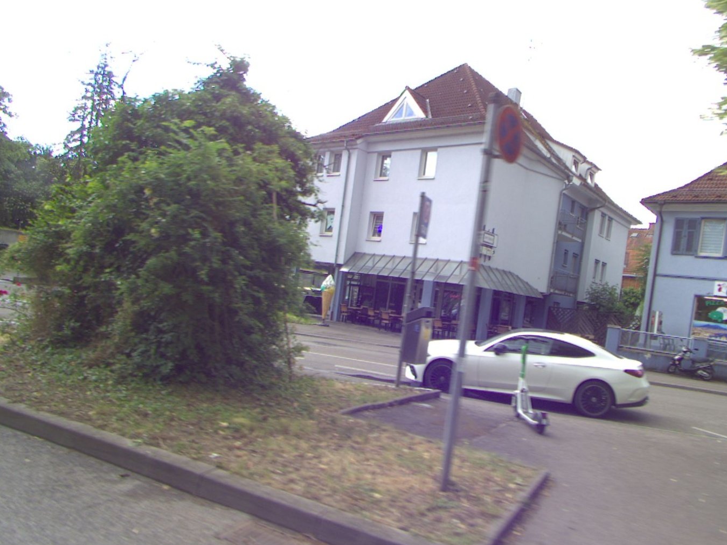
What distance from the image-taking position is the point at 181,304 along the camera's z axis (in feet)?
20.2

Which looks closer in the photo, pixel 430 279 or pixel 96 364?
pixel 96 364

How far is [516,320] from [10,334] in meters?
22.1

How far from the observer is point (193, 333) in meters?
6.23

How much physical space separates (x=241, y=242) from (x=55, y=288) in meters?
2.98

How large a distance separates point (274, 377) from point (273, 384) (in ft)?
0.34

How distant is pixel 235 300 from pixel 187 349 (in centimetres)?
71

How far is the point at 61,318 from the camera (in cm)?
730

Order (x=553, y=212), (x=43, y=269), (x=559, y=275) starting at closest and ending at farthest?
(x=43, y=269)
(x=553, y=212)
(x=559, y=275)

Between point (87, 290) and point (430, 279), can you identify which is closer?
point (87, 290)

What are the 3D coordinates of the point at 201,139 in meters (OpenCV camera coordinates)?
(-1.73, -1.37, 6.04)

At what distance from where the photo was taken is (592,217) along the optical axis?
102 ft

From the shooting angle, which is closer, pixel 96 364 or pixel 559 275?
pixel 96 364

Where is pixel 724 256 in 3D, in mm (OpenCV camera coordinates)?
(15593, -690, 21692)

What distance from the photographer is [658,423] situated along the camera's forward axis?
31.1 feet

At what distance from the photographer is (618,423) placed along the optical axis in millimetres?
9181

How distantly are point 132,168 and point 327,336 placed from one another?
13293mm

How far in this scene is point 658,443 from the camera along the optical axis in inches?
273

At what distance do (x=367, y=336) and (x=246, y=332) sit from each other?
1463 centimetres

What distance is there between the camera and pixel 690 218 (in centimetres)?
2278

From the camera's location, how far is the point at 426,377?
10389 mm

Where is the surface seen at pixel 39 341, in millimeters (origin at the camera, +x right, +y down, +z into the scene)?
(-4164, 881, 7282)

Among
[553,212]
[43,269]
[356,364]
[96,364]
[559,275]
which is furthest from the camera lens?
[559,275]
